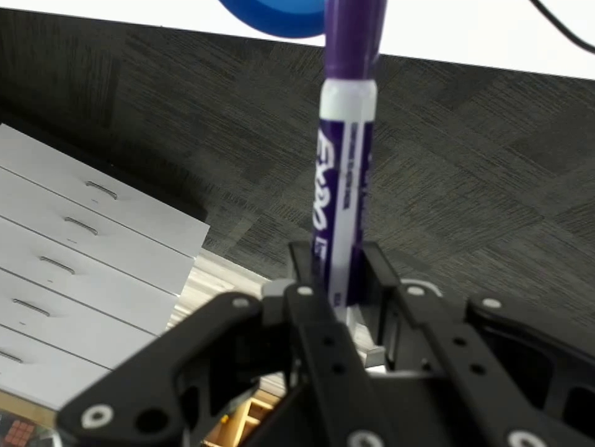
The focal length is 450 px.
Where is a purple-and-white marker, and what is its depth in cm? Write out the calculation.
Position in the image: (341, 188)
Edges: (317, 158), (368, 163)
Apparent span = sqrt((368 - 317)^2 + (163 - 158)^2) = 51 px
Actual span ≈ 1.6 cm
Depth = focal length * actual span / apparent span = 450 * 1.6 / 51 = 14.1 cm
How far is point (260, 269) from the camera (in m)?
2.024
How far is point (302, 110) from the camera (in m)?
1.163
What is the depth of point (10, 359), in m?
1.260
